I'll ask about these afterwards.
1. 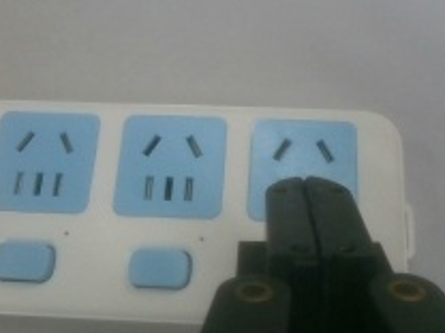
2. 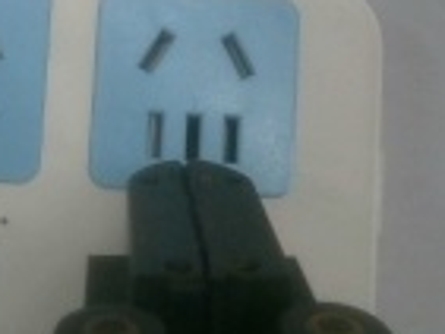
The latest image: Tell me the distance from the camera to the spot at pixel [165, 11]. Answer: 5 in
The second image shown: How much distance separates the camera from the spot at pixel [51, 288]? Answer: 4 in
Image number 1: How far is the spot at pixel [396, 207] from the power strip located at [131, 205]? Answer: 3 in
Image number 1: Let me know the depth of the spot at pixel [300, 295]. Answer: 3 in
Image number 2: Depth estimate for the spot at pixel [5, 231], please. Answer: 4 in
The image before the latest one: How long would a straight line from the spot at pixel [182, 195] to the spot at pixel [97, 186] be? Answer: 1 in
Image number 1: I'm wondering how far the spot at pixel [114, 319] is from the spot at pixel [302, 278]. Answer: 3 in
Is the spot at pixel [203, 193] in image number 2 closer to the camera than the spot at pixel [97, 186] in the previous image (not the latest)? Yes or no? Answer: yes
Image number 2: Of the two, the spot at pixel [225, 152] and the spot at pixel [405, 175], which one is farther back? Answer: the spot at pixel [405, 175]
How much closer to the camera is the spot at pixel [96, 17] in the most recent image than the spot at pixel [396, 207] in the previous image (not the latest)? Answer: 1 in
